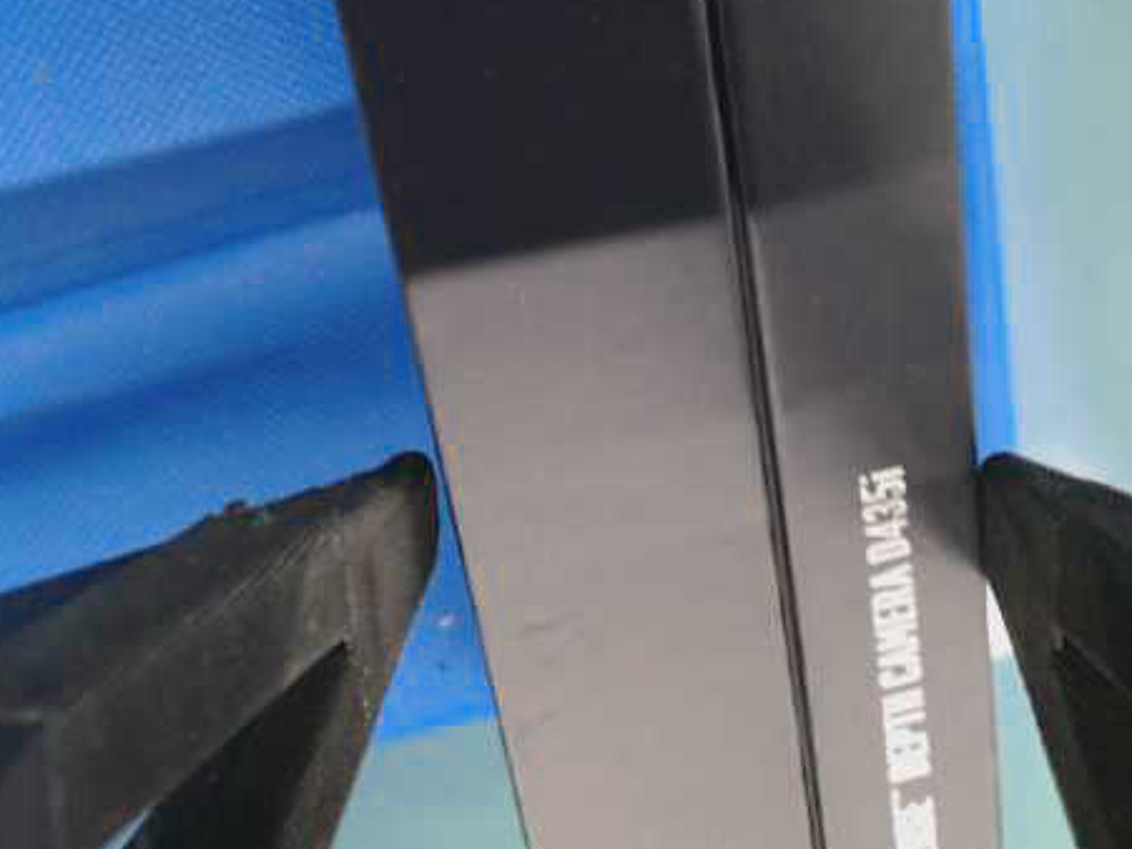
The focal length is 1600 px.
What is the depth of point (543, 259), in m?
0.143
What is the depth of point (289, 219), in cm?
23.1
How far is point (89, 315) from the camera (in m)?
0.232
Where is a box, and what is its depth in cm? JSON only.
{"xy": [709, 470], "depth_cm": 15.4}
